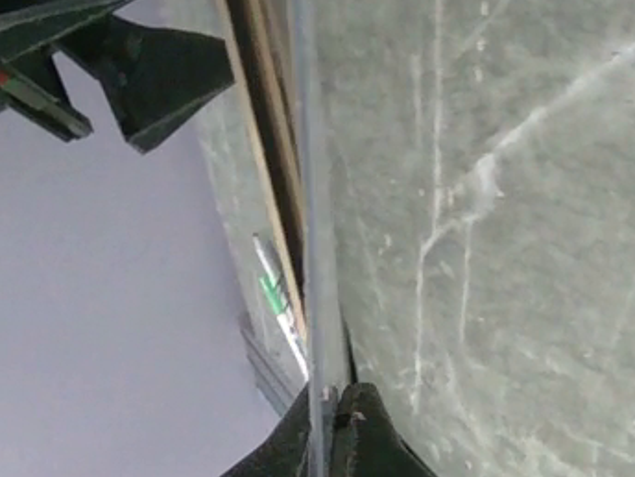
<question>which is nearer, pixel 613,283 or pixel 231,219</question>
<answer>Pixel 613,283</answer>
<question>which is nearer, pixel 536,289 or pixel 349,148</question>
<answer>Pixel 536,289</answer>
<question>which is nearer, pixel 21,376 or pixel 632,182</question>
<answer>Pixel 632,182</answer>
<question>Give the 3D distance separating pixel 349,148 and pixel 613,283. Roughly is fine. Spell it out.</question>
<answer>Sixteen centimetres</answer>
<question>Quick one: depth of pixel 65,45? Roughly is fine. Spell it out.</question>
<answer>Forty-two centimetres</answer>
